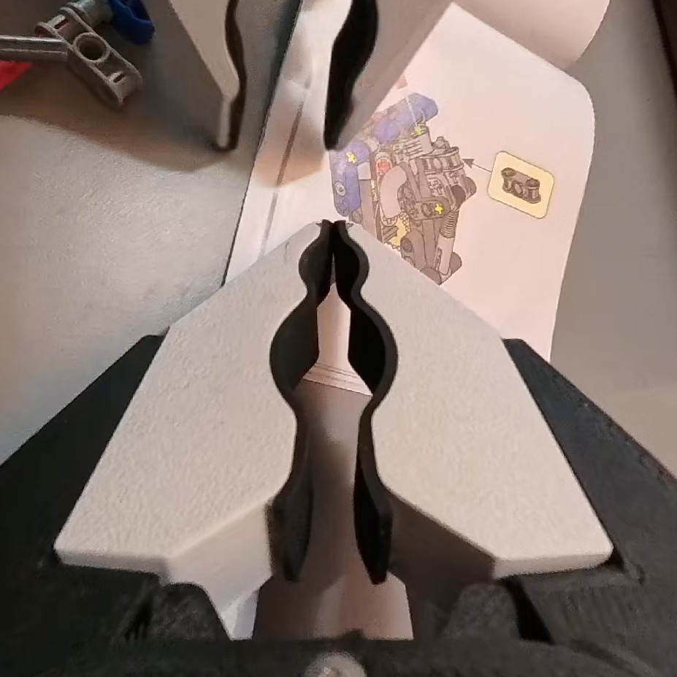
Would you say the spot at x=12, y=564 or the spot at x=620, y=397 is farther from the camera?

I'd go with the spot at x=620, y=397.

Depth-wise, the spot at x=120, y=629 or the spot at x=421, y=285: which comes first?

The spot at x=120, y=629 is in front.

the spot at x=198, y=68 or the spot at x=366, y=469 nearer to camera

The nearer one is the spot at x=366, y=469.

Camera-to-spot at x=171, y=249 range? Report lengths in millimeters.

Around 134 mm.

I want to know how far the spot at x=421, y=285 is from the spot at x=620, y=397. Report lengths in millimeters.

That's roughly 126 mm.

